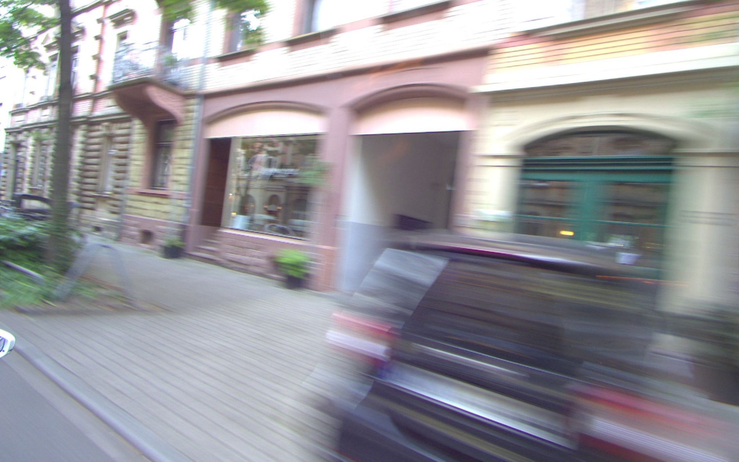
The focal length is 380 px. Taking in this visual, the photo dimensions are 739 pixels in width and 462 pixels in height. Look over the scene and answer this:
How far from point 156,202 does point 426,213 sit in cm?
819

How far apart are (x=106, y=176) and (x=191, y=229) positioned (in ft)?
20.4

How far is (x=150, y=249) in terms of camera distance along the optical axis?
11.4 meters

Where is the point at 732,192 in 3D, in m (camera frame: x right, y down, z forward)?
(4.29, -0.56, 4.51)

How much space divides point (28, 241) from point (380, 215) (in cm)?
679

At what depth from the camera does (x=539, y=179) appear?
5892 millimetres

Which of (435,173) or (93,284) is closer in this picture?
(93,284)

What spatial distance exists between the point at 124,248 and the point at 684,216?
13.1m

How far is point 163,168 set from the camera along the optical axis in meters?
12.5

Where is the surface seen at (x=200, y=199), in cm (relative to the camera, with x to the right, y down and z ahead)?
(-480, -113, 1068)

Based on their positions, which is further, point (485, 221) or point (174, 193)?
point (174, 193)

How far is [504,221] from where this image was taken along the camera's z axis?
19.3 ft

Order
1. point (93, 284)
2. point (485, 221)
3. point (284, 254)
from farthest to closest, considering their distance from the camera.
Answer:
1. point (284, 254)
2. point (93, 284)
3. point (485, 221)

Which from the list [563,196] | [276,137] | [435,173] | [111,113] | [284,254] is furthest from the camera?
[111,113]

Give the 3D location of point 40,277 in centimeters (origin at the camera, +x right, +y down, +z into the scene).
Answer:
(-551, 58, 633)

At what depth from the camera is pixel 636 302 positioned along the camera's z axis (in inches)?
58.2

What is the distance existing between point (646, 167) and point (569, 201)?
6.90 meters

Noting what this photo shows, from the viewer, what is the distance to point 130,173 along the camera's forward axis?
12.4m

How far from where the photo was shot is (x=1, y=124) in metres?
20.3

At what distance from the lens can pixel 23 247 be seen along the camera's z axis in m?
6.37

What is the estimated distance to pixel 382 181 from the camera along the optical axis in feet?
30.7

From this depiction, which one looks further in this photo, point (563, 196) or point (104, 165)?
point (104, 165)

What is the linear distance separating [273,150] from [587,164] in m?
10.5
